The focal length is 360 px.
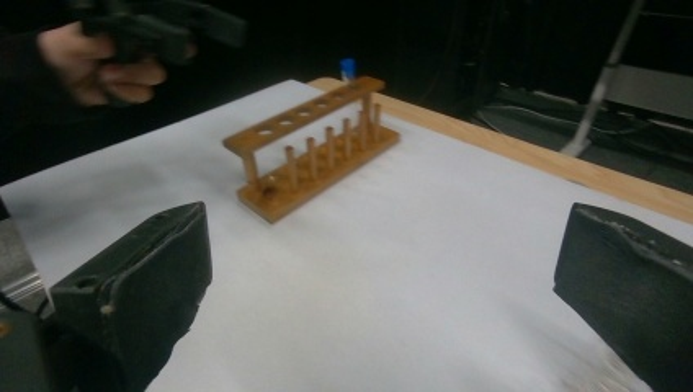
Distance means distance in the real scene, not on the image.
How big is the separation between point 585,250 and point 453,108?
1.78 m

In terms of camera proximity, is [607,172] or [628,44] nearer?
[607,172]

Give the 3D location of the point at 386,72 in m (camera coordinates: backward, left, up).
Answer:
(-1.745, -0.199, 0.605)

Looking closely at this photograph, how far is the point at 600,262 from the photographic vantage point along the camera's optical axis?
75 mm

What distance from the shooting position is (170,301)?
71mm

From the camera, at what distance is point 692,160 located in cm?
153.2

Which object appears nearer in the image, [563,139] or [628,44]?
[628,44]

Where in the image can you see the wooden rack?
(316, 154)

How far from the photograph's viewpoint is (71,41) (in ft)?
1.02

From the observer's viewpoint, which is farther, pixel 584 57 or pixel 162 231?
pixel 584 57

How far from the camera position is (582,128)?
1545mm

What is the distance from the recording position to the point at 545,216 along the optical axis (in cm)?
39.3

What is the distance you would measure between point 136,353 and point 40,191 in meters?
0.54

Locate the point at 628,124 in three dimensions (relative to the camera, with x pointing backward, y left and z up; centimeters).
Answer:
(-173.5, -139.1, 34.8)

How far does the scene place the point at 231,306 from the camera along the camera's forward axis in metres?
0.31

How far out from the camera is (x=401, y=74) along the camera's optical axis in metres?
1.70

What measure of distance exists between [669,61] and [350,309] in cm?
176.1

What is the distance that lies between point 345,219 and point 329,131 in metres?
0.10
